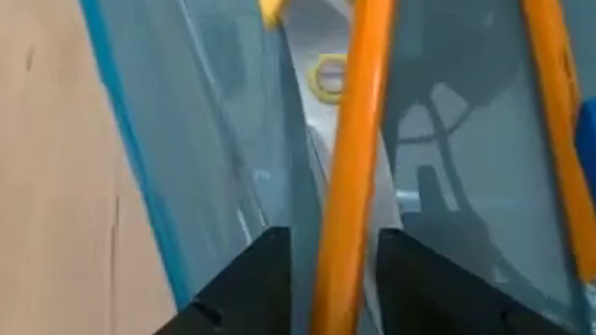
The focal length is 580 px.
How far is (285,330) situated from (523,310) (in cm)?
3.2

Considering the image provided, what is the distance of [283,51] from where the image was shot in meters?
0.132

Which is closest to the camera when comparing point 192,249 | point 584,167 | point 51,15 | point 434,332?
point 434,332

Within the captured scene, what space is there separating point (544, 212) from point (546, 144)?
0.014 metres

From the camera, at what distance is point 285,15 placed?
11.7 centimetres

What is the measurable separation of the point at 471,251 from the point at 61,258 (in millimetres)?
99

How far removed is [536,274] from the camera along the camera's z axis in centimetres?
11.7

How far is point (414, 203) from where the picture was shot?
12.3 cm

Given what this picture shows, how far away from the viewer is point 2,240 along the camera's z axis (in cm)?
15.0

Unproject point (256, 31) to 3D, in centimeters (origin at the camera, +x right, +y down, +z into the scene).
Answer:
(-1.0, -3.2, 13.6)

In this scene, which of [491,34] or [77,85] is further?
[77,85]

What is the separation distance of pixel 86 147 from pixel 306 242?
0.066 m

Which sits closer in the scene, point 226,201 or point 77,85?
point 226,201

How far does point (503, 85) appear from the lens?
0.125 meters

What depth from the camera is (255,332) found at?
6.6cm

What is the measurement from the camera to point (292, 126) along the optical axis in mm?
130

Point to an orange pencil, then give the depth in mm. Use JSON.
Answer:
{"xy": [555, 90], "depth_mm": 119}

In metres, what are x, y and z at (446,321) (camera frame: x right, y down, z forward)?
(0.019, 0.019, 0.073)
